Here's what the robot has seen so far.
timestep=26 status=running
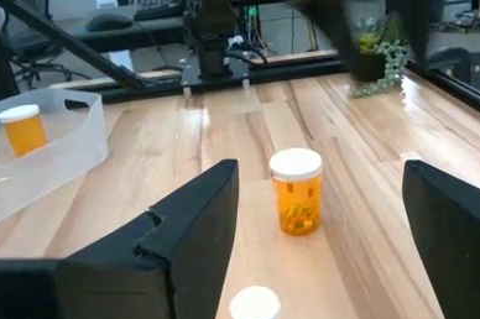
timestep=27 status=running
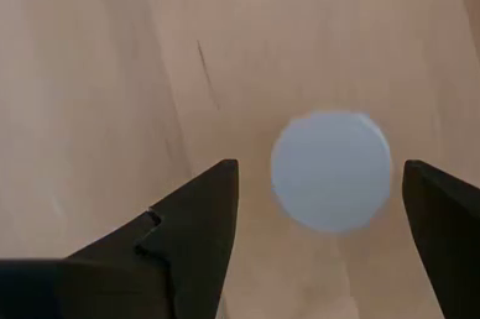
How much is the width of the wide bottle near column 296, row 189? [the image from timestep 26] About 4 centimetres
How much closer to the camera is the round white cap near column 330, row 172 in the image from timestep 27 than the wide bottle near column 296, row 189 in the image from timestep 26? 25 centimetres
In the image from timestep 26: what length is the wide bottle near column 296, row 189 About 8 centimetres
